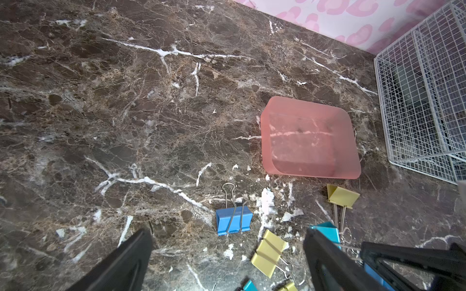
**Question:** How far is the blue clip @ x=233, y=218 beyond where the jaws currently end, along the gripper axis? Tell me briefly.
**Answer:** Looks like 102mm.

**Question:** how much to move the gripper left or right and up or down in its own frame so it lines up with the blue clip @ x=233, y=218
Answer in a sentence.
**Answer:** It's 9mm right and 106mm down in the gripper's frame.

